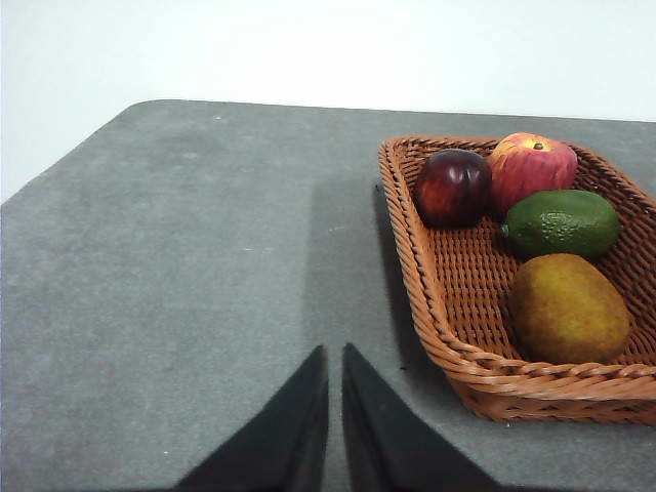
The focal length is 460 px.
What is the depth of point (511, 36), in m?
0.659
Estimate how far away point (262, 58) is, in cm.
66.6
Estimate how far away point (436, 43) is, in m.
0.662
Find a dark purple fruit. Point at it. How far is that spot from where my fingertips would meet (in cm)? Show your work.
Where the fingertips would meet: pixel (339, 358), depth ≈ 12.3 cm
Dark purple fruit: pixel (453, 187), depth ≈ 36.5 cm
Forward = object depth - fingertip depth = 36.5 - 12.3 = 24.2 cm
Right of the fingertips ≈ 9.1 cm
Down from the fingertips ≈ -7.7 cm
Total distance = sqrt(forward^2 + right^2 + down^2) = sqrt(24.2^2 + 9.1^2 + (-7.7)^2) = 27.0 cm
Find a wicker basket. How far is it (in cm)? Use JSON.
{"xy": [451, 343], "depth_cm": 20.6}
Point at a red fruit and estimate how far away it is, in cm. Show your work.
Location: (532, 167)
Edge pixels: (491, 180), (572, 149)
Apparent size = sqrt((572 - 491)^2 + (180 - 149)^2) = 87 px
Physical size ≈ 6.7 cm
Distance = focal length * physical size / apparent size = 460 * 6.7 / 87 = 35.4 cm
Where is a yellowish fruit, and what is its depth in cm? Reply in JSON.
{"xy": [569, 309], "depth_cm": 24.8}
